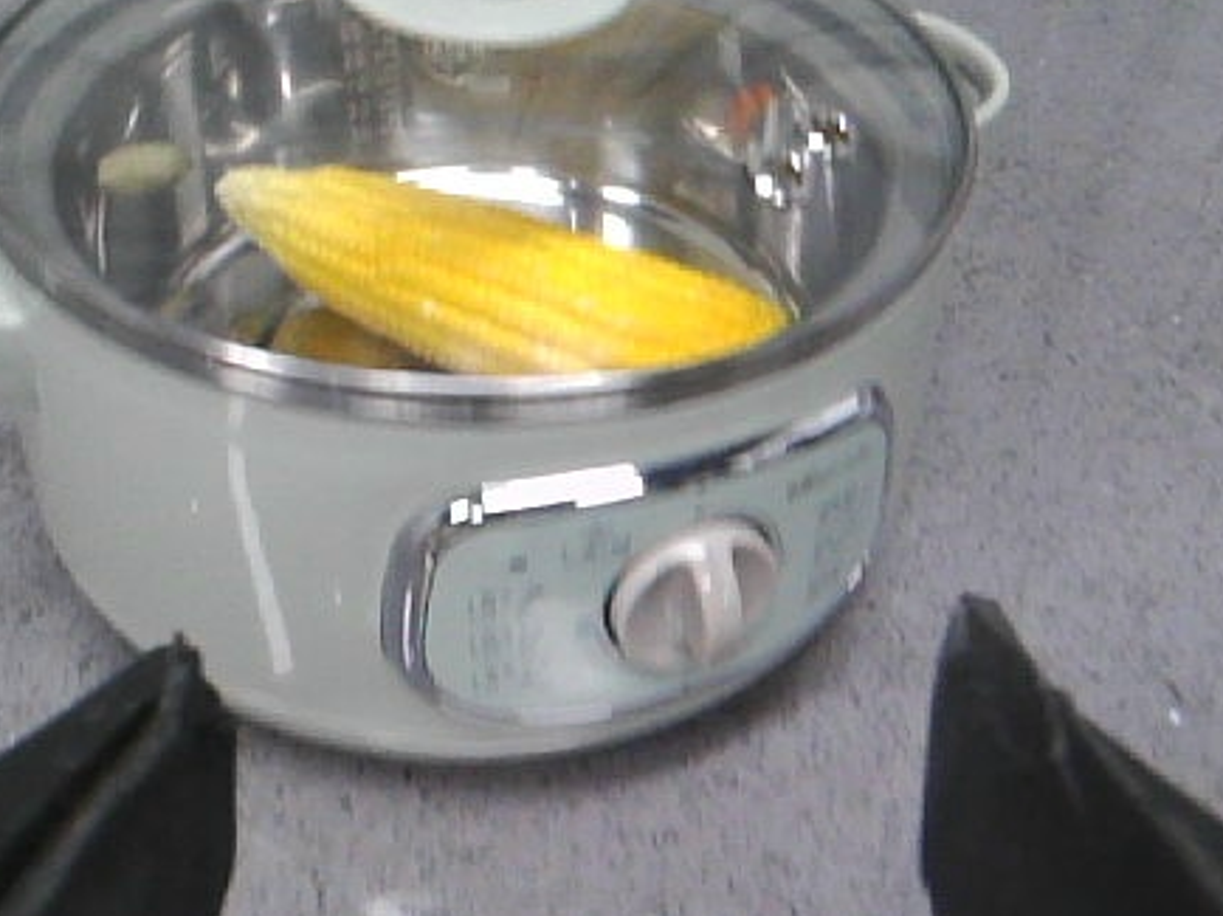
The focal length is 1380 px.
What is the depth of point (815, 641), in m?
0.390
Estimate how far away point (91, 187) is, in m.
0.334
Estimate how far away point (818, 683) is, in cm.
37.9
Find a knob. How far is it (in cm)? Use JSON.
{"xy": [688, 596], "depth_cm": 28.5}
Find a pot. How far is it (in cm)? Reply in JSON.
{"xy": [426, 562], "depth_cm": 27.2}
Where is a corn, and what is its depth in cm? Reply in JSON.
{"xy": [477, 286], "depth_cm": 35.6}
